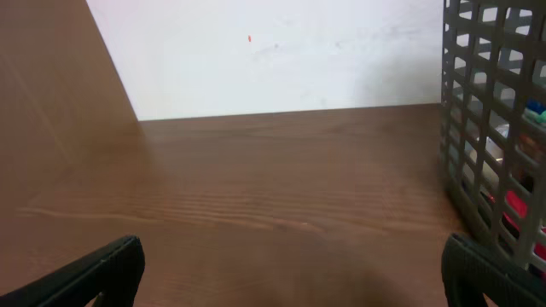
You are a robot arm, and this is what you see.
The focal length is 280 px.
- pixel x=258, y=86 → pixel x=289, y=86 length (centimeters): 7.1
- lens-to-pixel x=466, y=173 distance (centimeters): 26.8
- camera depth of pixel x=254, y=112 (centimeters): 66.9
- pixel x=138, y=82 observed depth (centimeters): 68.5
